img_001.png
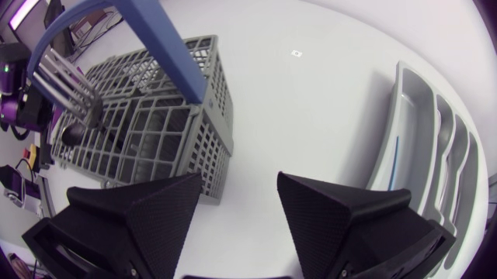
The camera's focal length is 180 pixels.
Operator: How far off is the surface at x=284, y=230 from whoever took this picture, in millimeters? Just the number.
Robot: 172
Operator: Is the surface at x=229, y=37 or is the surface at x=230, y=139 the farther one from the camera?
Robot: surface at x=229, y=37
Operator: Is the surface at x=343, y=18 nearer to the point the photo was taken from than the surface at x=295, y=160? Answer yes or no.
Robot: No.
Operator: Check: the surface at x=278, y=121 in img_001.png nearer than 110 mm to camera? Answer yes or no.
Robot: No.
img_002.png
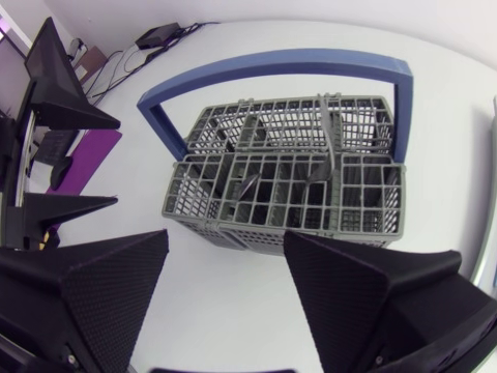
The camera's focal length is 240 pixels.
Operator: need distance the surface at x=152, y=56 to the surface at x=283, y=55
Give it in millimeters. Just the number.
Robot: 883
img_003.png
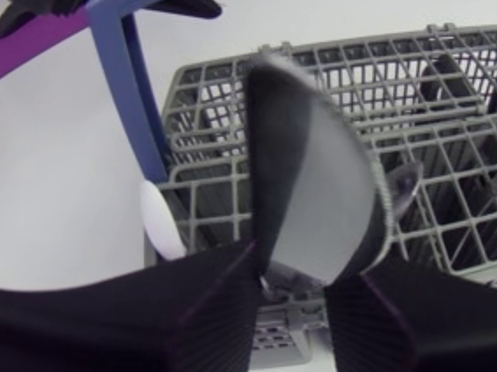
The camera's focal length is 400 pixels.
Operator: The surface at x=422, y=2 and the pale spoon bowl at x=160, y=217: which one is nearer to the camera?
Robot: pale spoon bowl at x=160, y=217
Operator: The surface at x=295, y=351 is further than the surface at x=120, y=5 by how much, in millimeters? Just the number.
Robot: 98
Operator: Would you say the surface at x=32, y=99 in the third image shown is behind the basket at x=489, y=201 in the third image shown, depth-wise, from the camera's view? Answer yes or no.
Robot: Yes.
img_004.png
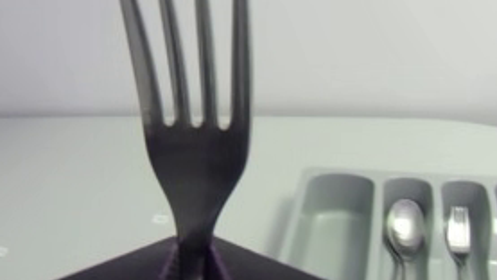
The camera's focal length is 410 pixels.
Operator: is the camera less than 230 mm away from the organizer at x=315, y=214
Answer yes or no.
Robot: No.
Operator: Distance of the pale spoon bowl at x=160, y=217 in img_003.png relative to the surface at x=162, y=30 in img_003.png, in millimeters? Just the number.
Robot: 415
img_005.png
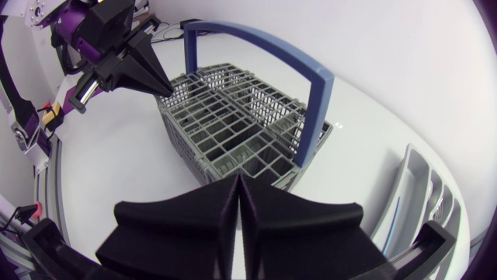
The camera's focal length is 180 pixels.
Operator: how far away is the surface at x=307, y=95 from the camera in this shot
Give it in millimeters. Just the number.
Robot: 458
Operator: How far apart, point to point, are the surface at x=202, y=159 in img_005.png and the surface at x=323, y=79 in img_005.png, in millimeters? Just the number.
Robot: 111
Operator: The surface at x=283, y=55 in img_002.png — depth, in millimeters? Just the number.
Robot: 120
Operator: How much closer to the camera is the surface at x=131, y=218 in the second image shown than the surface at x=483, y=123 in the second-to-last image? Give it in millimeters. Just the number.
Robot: 223
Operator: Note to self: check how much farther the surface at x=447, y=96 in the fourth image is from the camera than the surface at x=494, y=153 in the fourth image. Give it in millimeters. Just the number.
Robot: 92
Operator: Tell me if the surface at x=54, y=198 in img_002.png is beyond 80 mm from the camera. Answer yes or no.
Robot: Yes.
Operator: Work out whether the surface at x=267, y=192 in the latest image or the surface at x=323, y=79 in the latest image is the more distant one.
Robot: surface at x=323, y=79 in the latest image
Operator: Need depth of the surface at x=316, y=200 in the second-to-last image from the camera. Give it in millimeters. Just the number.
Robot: 470
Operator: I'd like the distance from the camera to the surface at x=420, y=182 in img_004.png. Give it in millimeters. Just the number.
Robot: 421
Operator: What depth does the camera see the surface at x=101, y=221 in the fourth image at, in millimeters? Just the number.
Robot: 513
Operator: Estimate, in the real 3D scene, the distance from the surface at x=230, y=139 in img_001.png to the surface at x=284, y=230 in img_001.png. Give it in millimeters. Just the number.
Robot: 123
